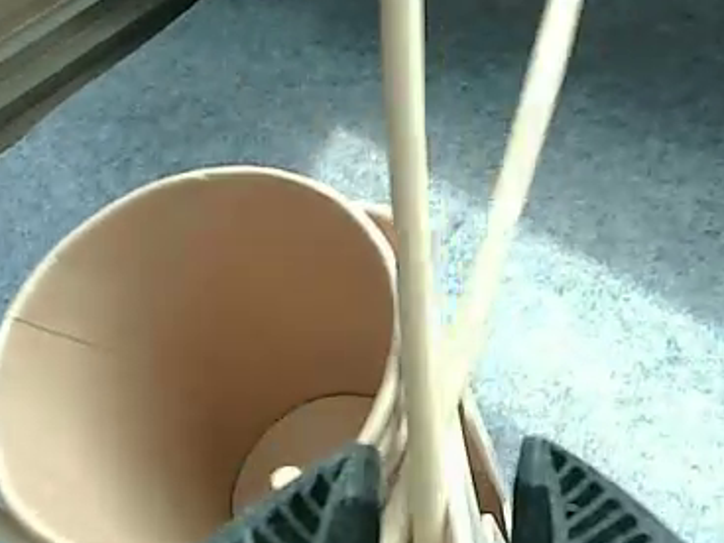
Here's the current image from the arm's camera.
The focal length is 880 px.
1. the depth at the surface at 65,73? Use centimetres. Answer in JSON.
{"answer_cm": 55.2}
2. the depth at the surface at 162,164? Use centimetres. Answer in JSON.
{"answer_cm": 47.8}
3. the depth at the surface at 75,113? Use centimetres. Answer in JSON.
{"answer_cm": 53.1}
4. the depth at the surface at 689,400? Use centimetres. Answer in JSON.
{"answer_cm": 30.0}
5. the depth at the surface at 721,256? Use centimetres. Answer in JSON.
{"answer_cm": 32.9}
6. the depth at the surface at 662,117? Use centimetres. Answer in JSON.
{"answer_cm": 37.9}
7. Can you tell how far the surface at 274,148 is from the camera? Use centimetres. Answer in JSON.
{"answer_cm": 45.5}
